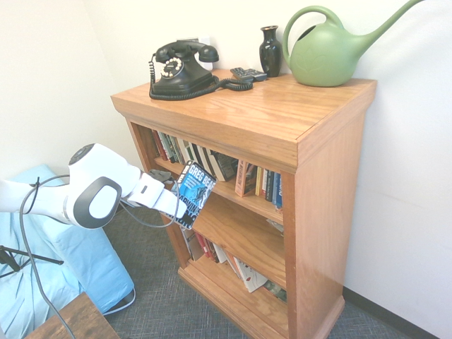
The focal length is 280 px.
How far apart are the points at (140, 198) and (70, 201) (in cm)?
14.1
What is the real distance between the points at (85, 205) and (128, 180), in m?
0.108
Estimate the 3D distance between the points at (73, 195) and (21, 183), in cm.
11.7
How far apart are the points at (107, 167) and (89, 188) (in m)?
0.056
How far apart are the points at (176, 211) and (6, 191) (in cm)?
33.5
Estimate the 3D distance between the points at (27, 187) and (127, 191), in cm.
19.7
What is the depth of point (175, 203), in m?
0.658
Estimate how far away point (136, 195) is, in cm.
64.8
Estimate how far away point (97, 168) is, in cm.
58.4
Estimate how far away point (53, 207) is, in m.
0.619
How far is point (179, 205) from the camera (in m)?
0.664
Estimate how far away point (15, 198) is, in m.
0.563
